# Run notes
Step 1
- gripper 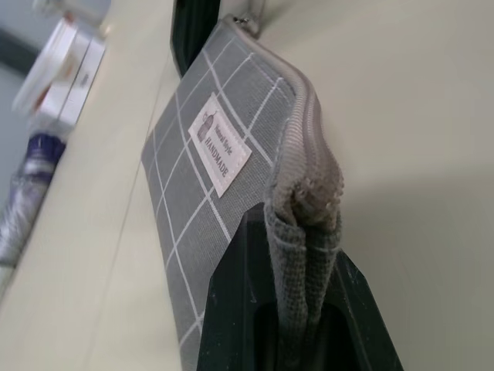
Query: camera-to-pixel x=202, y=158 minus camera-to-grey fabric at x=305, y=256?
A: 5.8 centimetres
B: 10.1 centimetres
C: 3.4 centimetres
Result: B
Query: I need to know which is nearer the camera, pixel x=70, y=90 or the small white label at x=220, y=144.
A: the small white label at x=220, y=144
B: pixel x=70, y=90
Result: A
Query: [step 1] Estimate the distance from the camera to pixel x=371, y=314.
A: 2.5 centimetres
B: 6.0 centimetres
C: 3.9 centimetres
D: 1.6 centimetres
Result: B
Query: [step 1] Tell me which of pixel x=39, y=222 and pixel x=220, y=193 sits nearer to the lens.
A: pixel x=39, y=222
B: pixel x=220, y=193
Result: B
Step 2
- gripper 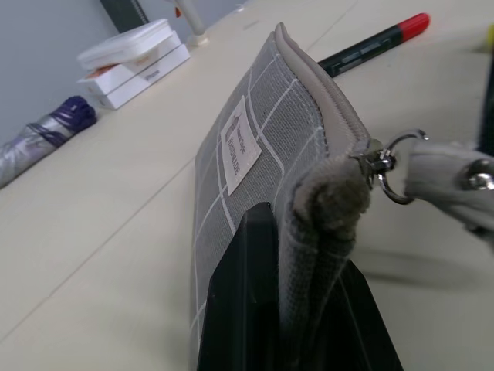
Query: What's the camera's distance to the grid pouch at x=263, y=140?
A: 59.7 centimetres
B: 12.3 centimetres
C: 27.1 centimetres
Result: B
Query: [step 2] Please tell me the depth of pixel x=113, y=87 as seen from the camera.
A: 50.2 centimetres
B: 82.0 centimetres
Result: A
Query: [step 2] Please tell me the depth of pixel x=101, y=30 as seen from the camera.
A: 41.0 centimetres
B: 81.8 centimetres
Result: B
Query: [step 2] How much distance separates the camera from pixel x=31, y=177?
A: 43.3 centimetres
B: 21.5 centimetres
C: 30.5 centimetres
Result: A
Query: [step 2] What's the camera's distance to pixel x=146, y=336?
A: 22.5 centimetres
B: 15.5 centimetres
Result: B
